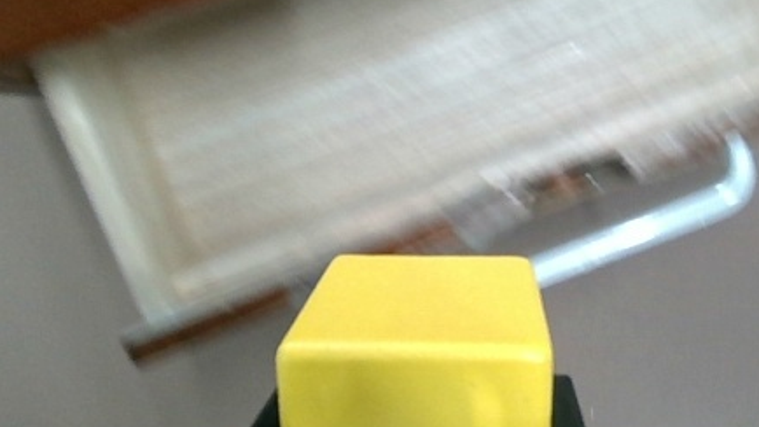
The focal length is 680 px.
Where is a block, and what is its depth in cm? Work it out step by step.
Location: (413, 406)
Endpoints: (280, 418), (551, 418)
Span in pixels = 551 - 280 = 271 px
Real span ≈ 5.0 cm
Distance = focal length * real span / span in pixels = 680 * 5.0 / 271 = 12.5 cm
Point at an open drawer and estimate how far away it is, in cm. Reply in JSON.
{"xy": [473, 119], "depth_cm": 29.7}
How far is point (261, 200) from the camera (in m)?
0.291
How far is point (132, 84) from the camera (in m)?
0.280
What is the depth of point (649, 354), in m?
0.441
